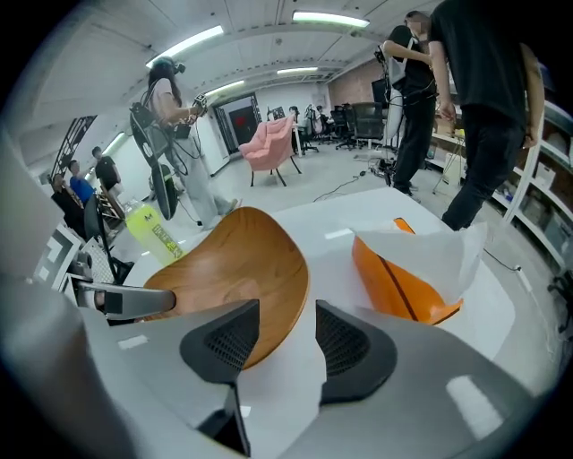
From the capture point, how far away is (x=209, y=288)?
0.195 meters

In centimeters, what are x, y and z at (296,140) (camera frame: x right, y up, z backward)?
(21.6, 206.1, -261.8)

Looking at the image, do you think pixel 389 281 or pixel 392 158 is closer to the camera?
pixel 389 281

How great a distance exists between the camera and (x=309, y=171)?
194.6cm

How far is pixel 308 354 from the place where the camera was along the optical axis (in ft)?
0.447

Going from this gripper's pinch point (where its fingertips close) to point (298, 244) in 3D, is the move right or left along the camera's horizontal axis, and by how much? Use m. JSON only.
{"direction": "right", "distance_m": 0.031}

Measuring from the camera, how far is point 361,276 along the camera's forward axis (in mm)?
198

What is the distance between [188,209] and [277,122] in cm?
198.8

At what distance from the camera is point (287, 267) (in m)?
0.187

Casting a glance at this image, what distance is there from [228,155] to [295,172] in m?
4.724

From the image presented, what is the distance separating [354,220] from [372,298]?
0.186 meters

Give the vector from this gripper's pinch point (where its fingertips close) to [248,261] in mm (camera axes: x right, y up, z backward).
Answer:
(-59, 7, -118)

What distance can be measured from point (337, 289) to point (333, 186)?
1.452 meters

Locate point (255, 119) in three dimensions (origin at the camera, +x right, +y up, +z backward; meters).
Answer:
(-1.324, 4.849, -4.650)

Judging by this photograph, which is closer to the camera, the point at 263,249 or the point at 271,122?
the point at 263,249

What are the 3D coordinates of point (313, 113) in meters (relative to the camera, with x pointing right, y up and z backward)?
(0.625, 2.818, -2.509)

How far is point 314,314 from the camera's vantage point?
17.5 centimetres

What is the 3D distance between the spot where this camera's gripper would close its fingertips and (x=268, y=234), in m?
0.133

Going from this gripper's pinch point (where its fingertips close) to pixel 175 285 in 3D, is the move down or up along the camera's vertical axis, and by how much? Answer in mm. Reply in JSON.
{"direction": "down", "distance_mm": 30}

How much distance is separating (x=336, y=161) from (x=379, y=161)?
2.618 ft

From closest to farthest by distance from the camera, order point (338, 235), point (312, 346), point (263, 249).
point (312, 346) → point (263, 249) → point (338, 235)

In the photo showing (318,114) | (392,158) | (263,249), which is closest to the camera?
(263,249)

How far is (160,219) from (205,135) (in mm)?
4787

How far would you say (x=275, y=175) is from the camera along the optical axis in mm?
2122

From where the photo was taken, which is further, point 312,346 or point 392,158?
point 392,158

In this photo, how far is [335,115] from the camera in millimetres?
2633

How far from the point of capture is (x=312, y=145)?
12.549ft
